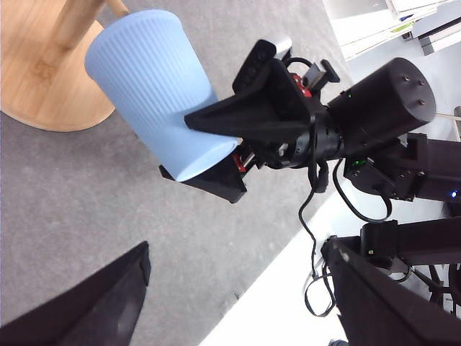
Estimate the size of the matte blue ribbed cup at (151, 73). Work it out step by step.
Real size ~ 10.9 cm
Edges: (117, 21), (212, 165)
Apparent size = sqrt((212 - 117)**2 + (165 - 21)**2) = 173 px
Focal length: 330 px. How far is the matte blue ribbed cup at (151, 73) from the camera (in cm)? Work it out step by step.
Distance from the camera = focal length * real size / apparent size = 330 * 10.9 / 173 = 20.8 cm
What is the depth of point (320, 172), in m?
0.277
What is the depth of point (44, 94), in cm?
32.8
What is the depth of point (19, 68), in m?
0.317
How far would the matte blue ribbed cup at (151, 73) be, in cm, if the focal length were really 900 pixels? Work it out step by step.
Distance from the camera = focal length * real size / apparent size = 900 * 10.9 / 173 = 56.7 cm
